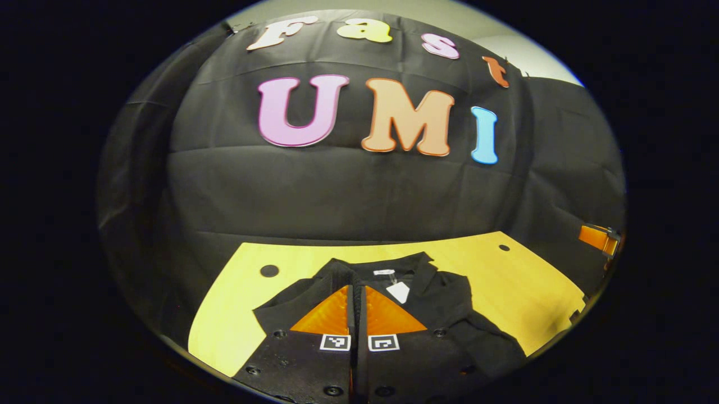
[INFO] point (258, 94) observed depth (cm): 43
[INFO] point (474, 234) farther than point (464, 101) by (cm): 18
[INFO] nearer to lens (point (486, 302) / point (421, 104)): point (486, 302)
